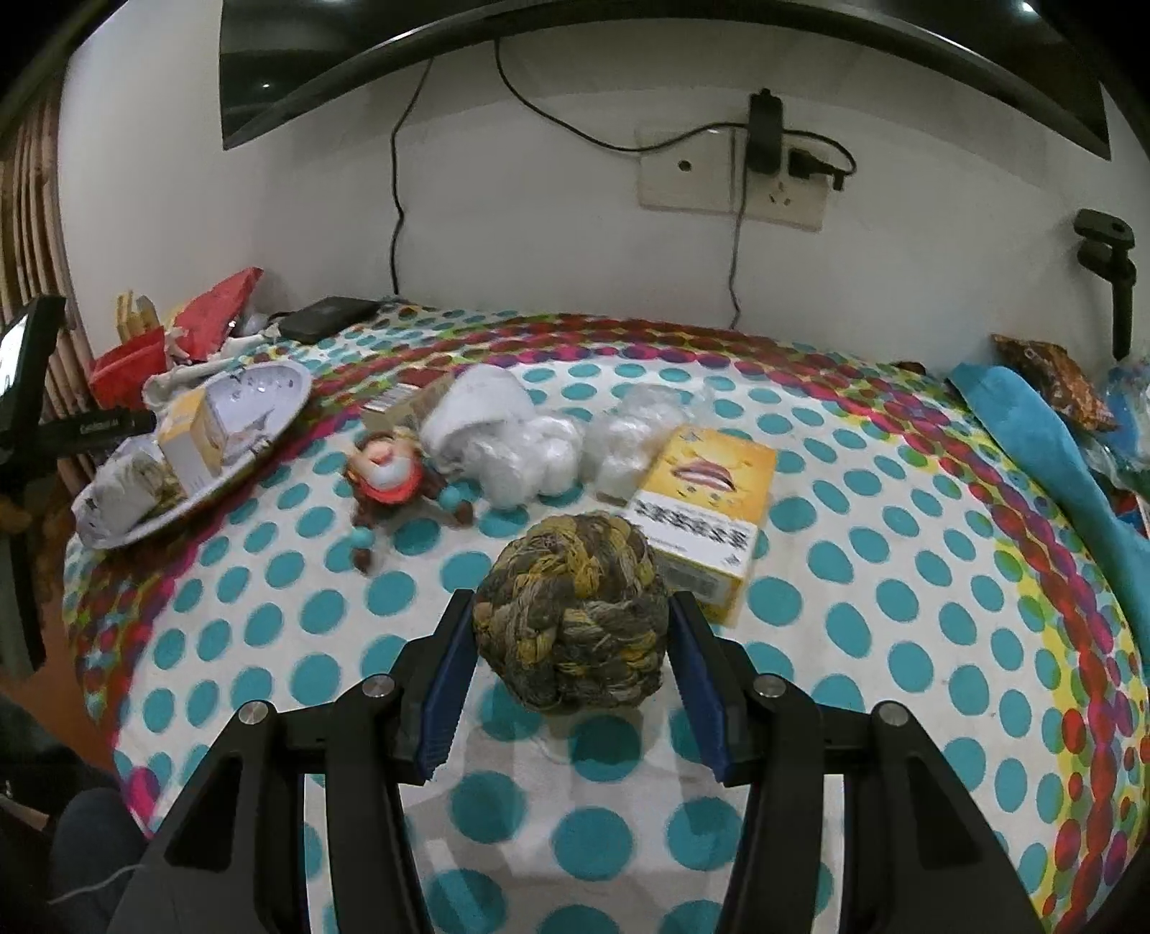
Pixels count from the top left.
The yellow-grey braided yarn ball at (571,611) less wide than 10 cm? Format: JSON -> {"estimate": true}
Do you think the yellow-grey braided yarn ball at (571,611) or the yellow box at (708,504) is closer to the camera? Format: JSON -> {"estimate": "yellow-grey braided yarn ball"}
Which object, the doll at (389,469) or the tray at (270,392), has more distance to the camera? Format: JSON -> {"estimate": "tray"}
